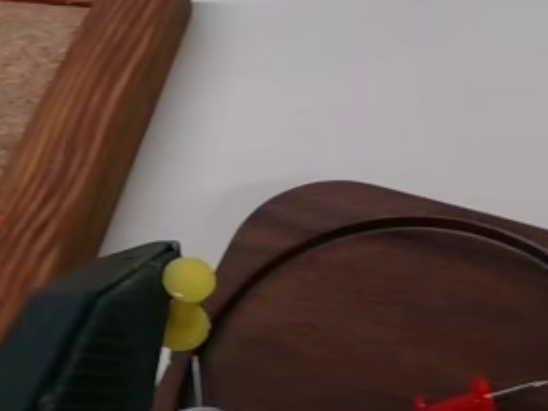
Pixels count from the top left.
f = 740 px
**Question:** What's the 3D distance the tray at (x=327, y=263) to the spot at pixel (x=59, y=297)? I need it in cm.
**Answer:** Roughly 7.1 cm

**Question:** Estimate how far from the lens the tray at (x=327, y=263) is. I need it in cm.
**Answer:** Roughly 14.3 cm

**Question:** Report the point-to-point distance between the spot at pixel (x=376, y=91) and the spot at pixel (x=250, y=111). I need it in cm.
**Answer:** Roughly 3.2 cm

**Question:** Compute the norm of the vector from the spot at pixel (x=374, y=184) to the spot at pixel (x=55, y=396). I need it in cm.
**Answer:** Roughly 9.7 cm

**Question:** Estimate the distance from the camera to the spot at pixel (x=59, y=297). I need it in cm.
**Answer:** Roughly 7.9 cm

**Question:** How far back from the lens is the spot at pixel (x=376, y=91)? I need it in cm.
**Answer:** Roughly 18.5 cm

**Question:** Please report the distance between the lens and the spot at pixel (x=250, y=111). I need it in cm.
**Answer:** Roughly 18.3 cm

